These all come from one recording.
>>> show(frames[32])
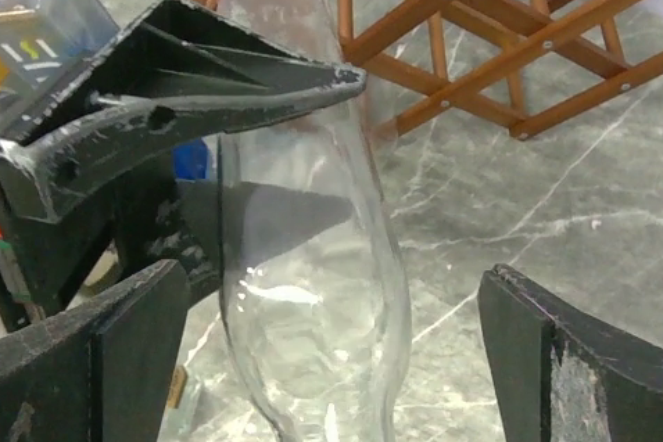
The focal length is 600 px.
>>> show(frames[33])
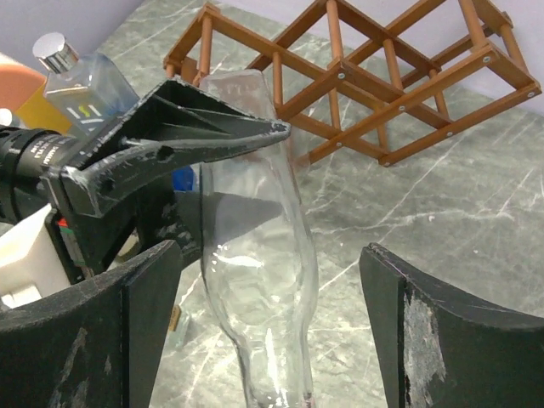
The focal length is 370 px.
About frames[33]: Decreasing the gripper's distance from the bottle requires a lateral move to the left.
